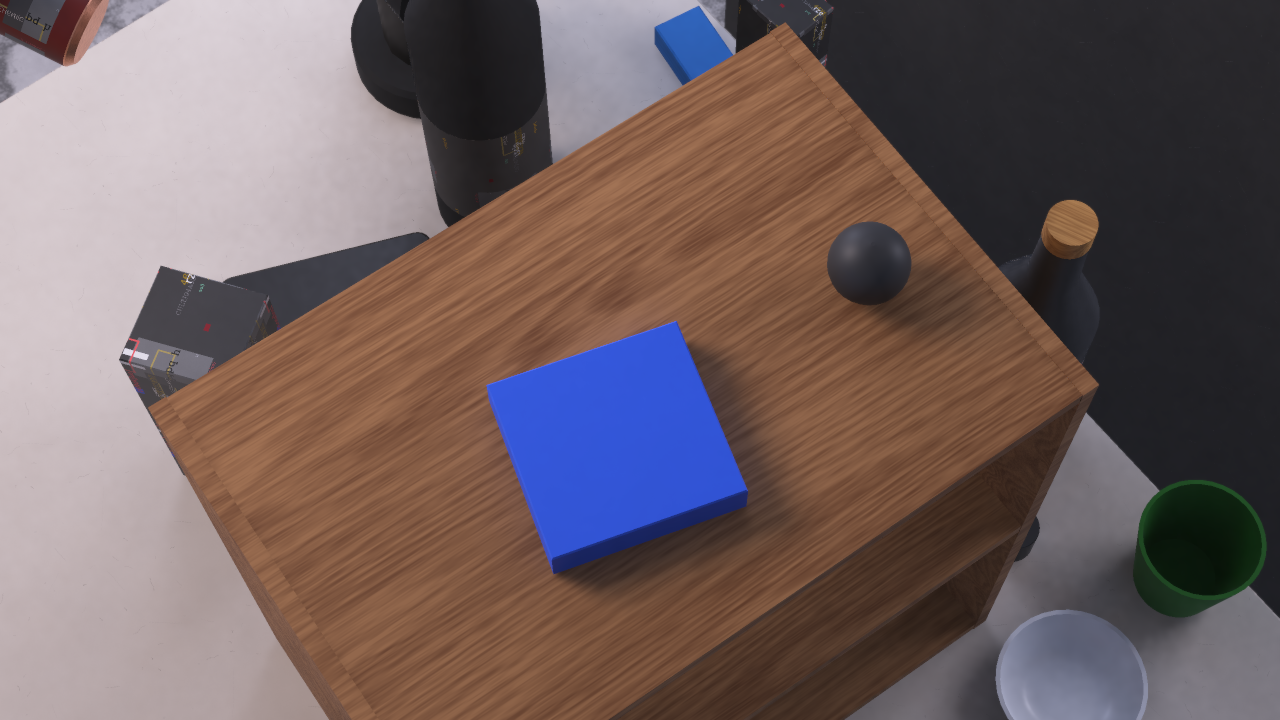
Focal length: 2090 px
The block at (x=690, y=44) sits 1.59 metres from the camera.
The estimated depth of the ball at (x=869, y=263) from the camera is 1.05 metres.
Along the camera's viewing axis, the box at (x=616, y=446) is 1.03 metres out.
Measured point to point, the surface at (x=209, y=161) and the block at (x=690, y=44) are 0.37 metres apart.
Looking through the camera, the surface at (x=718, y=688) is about 1.20 metres away.
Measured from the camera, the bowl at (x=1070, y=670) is 1.40 metres away.
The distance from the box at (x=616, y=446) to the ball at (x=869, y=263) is 0.16 metres.
